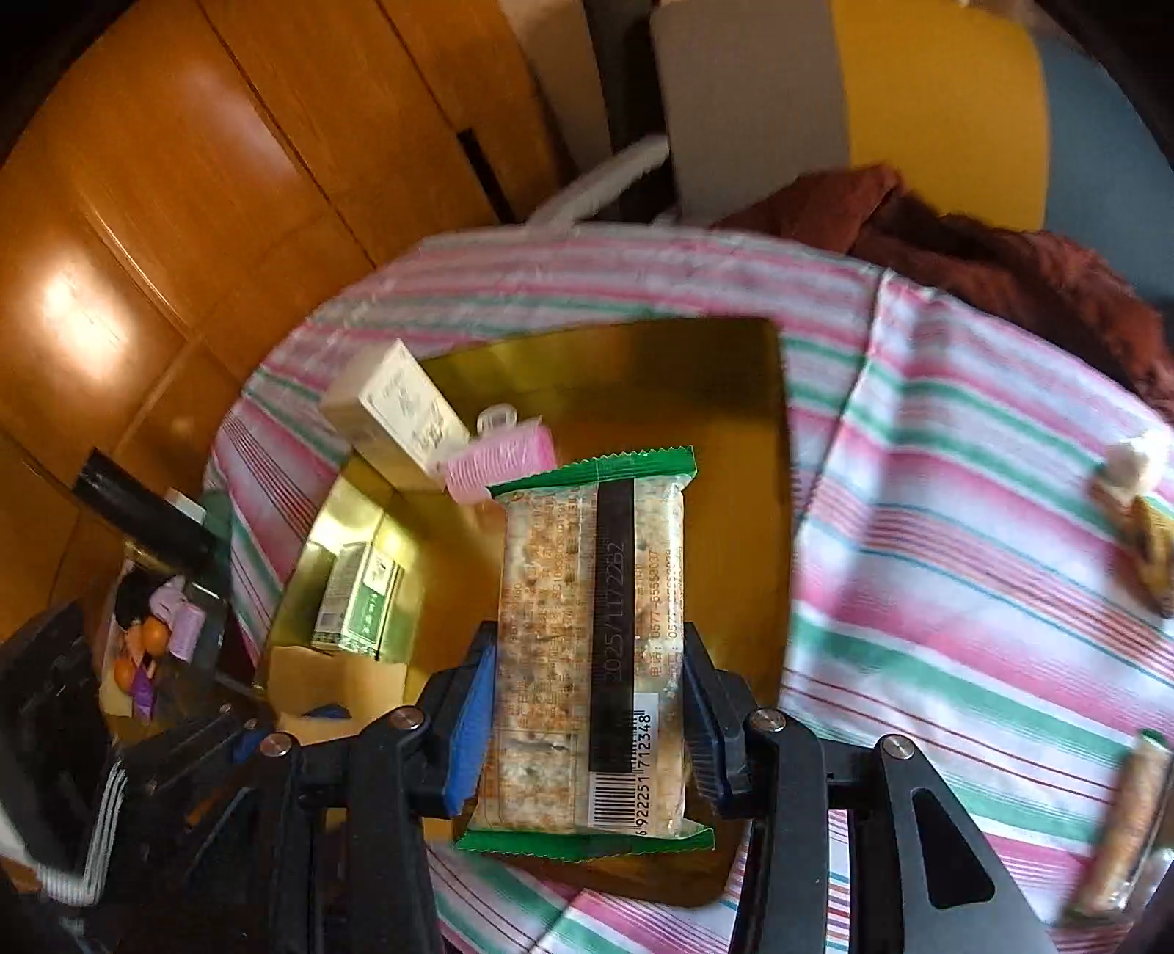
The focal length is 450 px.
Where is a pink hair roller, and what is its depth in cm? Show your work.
Location: (507, 448)
Edge pixels: (445, 473), (544, 427)
Span in pixels = √((544 - 445)² + (473 - 427)²) = 109 px
Real span ≈ 6.8 cm
Depth = focal length · real span / span in pixels = 450 · 6.8 / 109 = 28.1 cm
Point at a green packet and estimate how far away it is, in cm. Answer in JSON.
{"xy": [585, 759], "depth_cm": 9.1}
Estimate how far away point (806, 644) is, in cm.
18.5
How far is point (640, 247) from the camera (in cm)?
39.9
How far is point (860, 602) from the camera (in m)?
0.183
